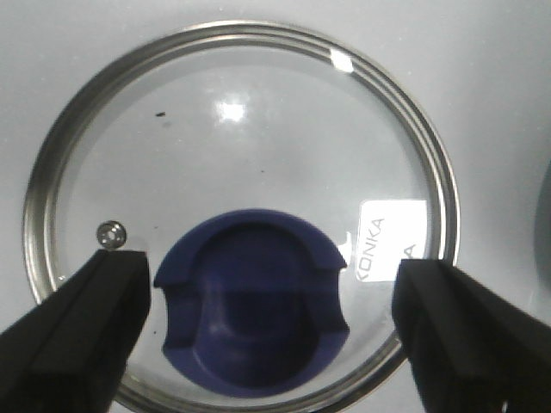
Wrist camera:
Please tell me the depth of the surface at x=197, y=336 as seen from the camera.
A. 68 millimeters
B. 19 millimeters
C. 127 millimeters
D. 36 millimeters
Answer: C
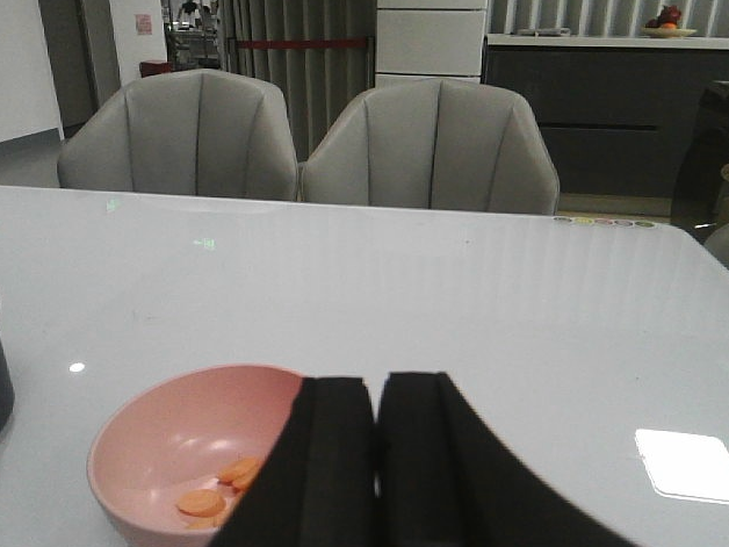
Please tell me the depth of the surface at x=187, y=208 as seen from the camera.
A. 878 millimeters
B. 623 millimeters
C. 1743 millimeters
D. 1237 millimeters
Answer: A
